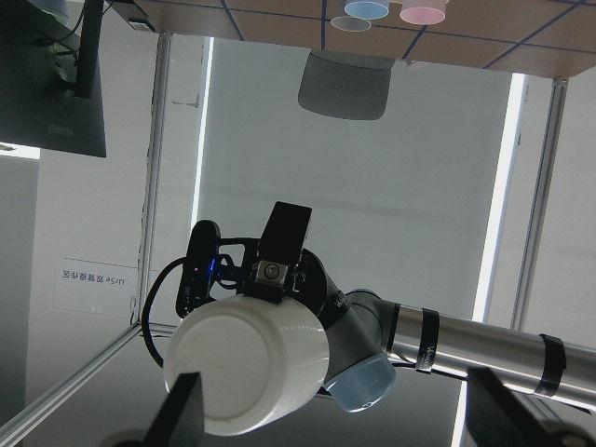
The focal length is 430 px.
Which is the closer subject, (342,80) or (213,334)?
(213,334)

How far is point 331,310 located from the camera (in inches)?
18.33

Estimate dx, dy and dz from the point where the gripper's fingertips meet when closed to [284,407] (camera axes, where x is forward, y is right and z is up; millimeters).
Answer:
(42, -19, -28)

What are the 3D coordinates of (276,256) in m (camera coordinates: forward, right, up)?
(0.273, -0.015, -0.021)

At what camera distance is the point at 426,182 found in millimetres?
2450

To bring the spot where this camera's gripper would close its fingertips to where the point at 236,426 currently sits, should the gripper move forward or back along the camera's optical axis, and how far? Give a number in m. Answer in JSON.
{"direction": "forward", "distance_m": 0.031}

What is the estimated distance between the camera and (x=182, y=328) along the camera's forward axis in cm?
20.6

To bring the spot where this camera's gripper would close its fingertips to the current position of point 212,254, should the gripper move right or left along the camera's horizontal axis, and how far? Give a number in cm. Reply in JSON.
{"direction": "left", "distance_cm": 8.8}

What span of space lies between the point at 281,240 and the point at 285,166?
221.9cm

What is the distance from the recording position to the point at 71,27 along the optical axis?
1.174 metres

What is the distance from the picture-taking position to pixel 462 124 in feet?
7.881

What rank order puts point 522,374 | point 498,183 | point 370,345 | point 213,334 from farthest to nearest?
point 498,183
point 522,374
point 370,345
point 213,334

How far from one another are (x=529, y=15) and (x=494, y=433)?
0.990 m

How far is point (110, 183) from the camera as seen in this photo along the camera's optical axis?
2521mm

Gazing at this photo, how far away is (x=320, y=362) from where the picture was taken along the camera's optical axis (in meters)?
0.251

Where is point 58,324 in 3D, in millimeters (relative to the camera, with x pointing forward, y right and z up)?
(2641, -1477, -618)

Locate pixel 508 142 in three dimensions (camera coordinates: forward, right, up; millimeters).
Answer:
(2406, 1162, 453)

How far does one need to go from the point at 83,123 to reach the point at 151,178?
0.241 m

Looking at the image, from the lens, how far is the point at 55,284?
2612 millimetres

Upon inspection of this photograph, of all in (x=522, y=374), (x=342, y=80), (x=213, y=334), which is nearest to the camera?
(x=213, y=334)

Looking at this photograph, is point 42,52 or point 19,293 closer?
point 42,52

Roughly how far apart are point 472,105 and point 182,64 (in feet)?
5.360

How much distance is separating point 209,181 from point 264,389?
2399 millimetres

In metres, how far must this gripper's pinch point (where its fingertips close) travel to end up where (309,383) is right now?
0.081

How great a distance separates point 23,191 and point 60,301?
0.692m

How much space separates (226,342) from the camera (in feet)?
0.651
